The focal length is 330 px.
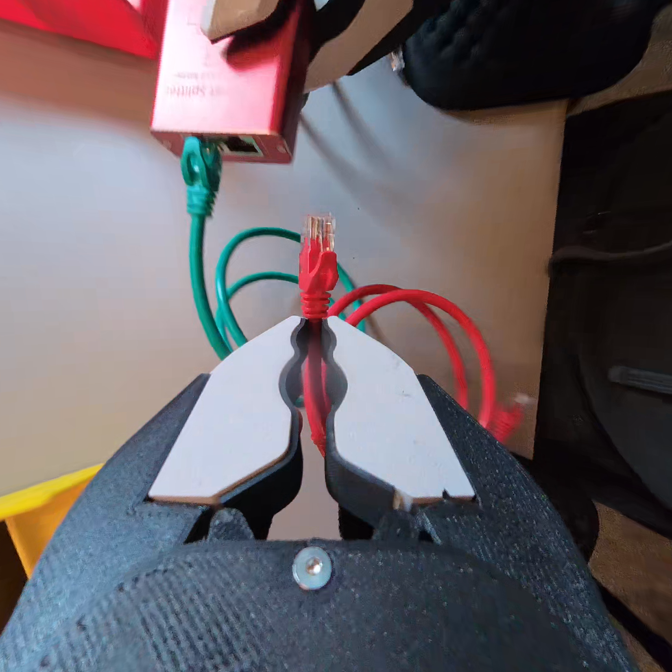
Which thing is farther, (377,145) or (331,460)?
(377,145)

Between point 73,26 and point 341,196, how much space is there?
231 mm

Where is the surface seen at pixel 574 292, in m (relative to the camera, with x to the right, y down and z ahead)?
(0.176, -0.032, 0.259)

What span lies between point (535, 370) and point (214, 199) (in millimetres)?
274

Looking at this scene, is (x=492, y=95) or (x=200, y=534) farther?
(x=492, y=95)

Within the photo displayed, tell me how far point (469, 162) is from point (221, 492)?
0.981ft

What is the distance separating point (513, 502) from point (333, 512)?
0.816 ft

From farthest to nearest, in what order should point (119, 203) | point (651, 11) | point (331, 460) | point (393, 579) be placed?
point (119, 203) > point (651, 11) > point (331, 460) > point (393, 579)

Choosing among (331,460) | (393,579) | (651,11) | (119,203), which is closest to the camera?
(393,579)

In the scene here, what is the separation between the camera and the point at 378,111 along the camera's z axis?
0.268m

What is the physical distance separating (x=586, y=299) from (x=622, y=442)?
0.104 metres

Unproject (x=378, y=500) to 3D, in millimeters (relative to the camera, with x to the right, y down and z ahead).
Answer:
(8, 34, 67)

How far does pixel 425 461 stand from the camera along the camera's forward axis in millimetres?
72

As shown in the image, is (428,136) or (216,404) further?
(428,136)

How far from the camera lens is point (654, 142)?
0.240 meters

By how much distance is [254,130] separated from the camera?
0.408 feet

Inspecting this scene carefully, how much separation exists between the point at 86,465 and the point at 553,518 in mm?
335

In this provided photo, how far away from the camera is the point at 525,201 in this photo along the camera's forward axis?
27.7 centimetres

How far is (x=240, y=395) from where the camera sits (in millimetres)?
86

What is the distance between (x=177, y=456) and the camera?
0.068 meters

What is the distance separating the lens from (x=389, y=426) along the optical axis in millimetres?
79

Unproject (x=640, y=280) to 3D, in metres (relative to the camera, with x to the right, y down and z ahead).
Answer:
(0.196, -0.036, 0.229)

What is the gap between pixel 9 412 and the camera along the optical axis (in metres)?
0.259
